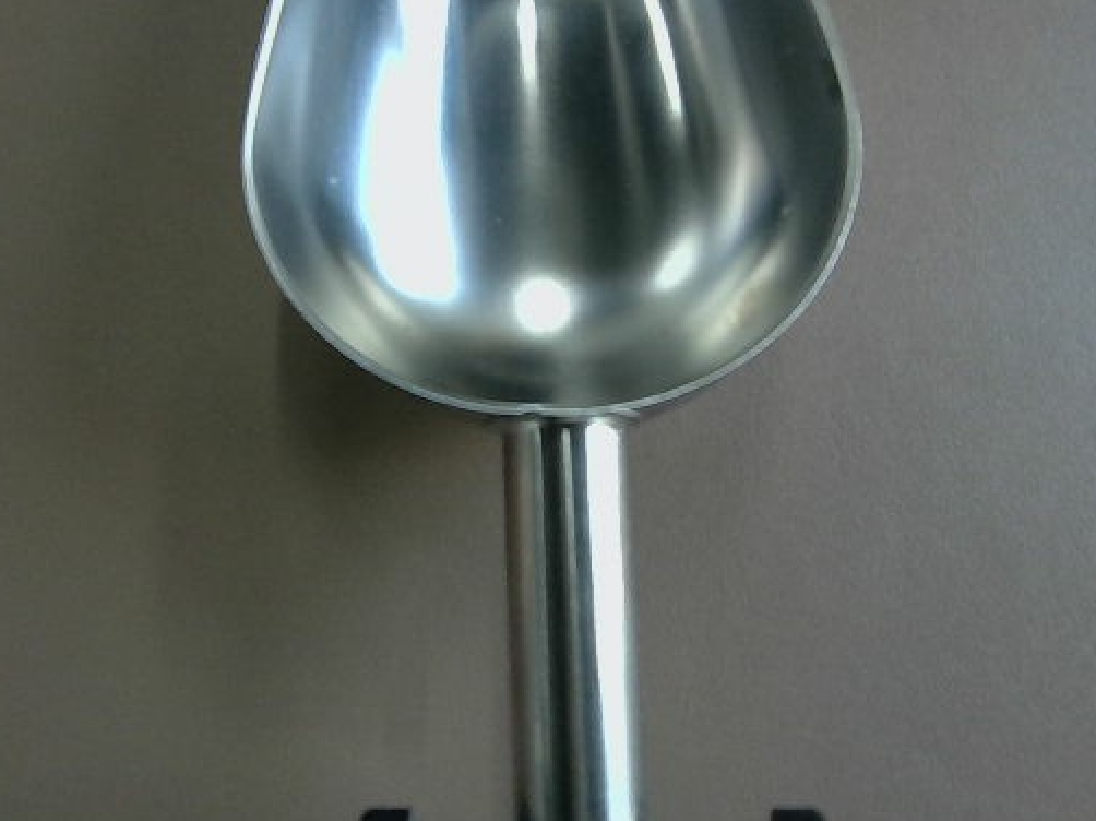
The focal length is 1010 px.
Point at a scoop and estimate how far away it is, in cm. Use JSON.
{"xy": [551, 151], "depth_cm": 18.1}
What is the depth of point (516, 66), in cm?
18.7
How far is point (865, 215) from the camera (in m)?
0.199
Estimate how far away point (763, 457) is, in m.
0.191
